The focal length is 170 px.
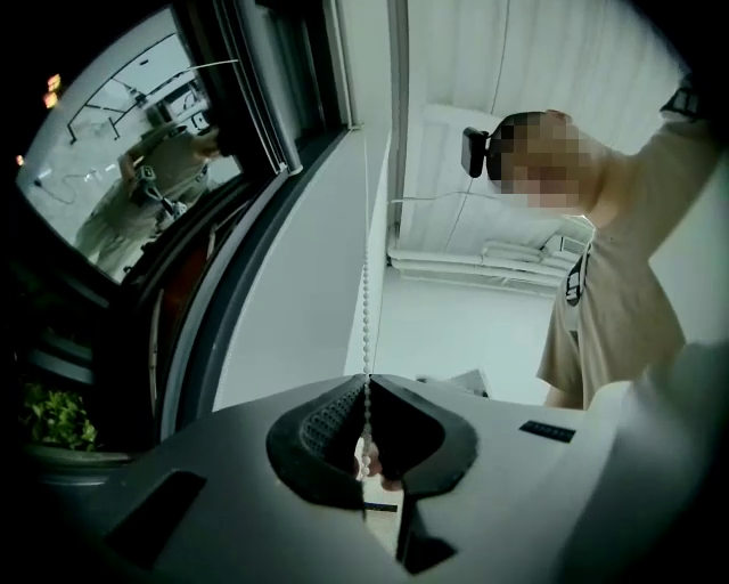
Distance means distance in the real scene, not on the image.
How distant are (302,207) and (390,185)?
126.3 centimetres

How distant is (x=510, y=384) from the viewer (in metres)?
1.423

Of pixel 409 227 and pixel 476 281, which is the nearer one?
pixel 409 227

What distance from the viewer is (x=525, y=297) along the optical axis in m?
1.842

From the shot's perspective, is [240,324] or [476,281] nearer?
[240,324]

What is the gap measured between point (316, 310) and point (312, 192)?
1.291ft

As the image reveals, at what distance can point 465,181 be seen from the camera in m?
1.215

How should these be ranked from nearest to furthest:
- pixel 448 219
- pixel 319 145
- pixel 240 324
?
pixel 240 324, pixel 319 145, pixel 448 219

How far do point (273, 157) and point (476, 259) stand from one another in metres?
1.797

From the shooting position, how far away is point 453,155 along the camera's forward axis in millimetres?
1050

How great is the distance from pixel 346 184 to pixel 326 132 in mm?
580

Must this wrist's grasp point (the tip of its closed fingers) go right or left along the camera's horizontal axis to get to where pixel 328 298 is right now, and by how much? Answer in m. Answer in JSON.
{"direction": "left", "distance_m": 0.072}

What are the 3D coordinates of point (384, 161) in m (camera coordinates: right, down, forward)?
(0.074, -0.489, 0.556)

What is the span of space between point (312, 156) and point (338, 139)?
0.791 ft

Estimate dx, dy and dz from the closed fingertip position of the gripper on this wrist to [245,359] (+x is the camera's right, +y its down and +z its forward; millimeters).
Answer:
(-221, 69, 152)

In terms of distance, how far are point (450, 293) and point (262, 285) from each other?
203.8 cm

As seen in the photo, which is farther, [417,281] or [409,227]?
[417,281]

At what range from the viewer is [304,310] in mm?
295

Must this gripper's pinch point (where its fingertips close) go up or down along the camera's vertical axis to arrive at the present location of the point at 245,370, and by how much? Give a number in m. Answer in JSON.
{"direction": "down", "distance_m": 0.085}

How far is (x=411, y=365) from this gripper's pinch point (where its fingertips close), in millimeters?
1725

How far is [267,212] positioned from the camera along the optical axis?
1.259ft

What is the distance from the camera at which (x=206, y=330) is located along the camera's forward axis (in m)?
0.252

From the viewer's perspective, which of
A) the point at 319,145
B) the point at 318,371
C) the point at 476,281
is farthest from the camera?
the point at 476,281

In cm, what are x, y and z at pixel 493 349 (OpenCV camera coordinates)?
(144.1, 64.8, 161.6)

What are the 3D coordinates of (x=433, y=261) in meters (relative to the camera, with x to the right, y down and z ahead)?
(0.709, -0.310, 1.701)

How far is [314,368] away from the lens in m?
0.247

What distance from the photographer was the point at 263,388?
23.8 cm
